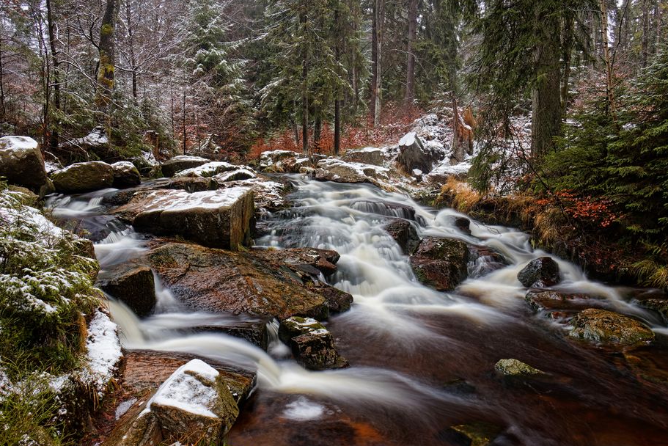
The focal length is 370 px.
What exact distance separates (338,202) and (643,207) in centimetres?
751

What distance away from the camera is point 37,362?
239 cm

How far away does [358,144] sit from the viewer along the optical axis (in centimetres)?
2191

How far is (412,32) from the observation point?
23734 mm

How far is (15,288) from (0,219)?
75 centimetres

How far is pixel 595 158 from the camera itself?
7.49m

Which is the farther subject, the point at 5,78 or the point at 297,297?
the point at 5,78

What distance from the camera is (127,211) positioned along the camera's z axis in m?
7.60

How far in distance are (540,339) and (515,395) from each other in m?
1.89

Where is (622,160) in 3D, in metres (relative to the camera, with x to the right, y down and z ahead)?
(5.20, -1.13, 6.73)

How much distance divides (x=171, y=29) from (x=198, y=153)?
5.77 metres

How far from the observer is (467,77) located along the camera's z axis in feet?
33.2

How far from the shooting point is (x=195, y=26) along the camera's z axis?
22.3 meters

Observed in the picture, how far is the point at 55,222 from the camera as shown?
4254mm

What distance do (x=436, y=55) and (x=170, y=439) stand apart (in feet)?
83.6

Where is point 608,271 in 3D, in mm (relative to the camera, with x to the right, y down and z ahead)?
(5464, 959, 7386)

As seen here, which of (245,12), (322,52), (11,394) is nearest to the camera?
(11,394)

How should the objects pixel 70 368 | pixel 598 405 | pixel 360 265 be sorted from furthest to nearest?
pixel 360 265, pixel 598 405, pixel 70 368

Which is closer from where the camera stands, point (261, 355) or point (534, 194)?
point (261, 355)

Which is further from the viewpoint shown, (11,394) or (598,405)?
(598,405)

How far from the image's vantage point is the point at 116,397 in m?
2.75

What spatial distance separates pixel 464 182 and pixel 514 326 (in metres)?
7.89

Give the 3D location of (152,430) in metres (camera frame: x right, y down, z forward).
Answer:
(-1.16, 1.32, 2.31)
